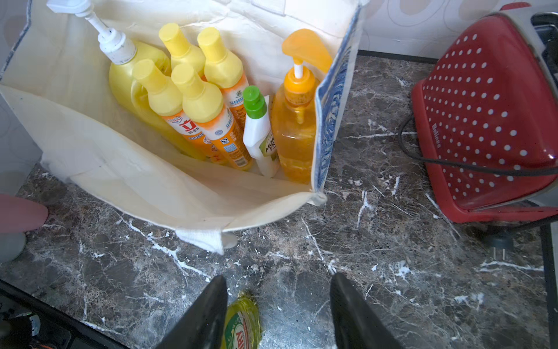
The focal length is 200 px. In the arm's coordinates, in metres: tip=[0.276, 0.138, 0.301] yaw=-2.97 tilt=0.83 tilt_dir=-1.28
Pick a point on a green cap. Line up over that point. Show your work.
Green cap: pixel (254, 101)
Spot straight below the gripper: (298, 261)
Offset right in the picture ≈ -0.044 m
Offset up in the picture ≈ 0.183 m
Picture right, in the arm's axes = (cos(yaw), sin(yaw)) = (cos(-2.97), sin(-2.97)) = (-0.985, -0.171)
Picture up, in the arm's axes = (-sin(yaw), cos(yaw)) = (0.171, -0.985)
Move = offset right × picture right + offset up × picture up = -0.044 × (-0.985, -0.171) + 0.183 × (0.171, -0.985) = (0.075, -0.173) m
Goal = tip + move = (0.276, 0.138) + (0.075, -0.173) = (0.351, -0.035) m
Length of the move = √(0.075² + (-0.173)²) = 0.189 m
Already lined up (within 0.02 m)? 0.189 ≥ 0.02, so no
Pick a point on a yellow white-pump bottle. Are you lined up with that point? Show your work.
Yellow white-pump bottle: pixel (293, 110)
Spot straight below the gripper: (298, 261)
Offset right in the picture ≈ 0.005 m (measured parallel to the ground, though from here the point appears left of the landing spot)
Offset up in the picture ≈ 0.163 m
Picture right, in the arm's axes = (cos(yaw), sin(yaw)) = (cos(-2.97), sin(-2.97)) = (-0.985, -0.171)
Picture up, in the arm's axes = (-sin(yaw), cos(yaw)) = (0.171, -0.985)
Move = offset right × picture right + offset up × picture up = 0.005 × (-0.985, -0.171) + 0.163 × (0.171, -0.985) = (0.023, -0.161) m
Goal = tip + move = (0.276, 0.138) + (0.023, -0.161) = (0.299, -0.023) m
Length of the move = √(0.023² + (-0.161)²) = 0.163 m
Lined up (within 0.02 m)? 0.163 ≥ 0.02, so no
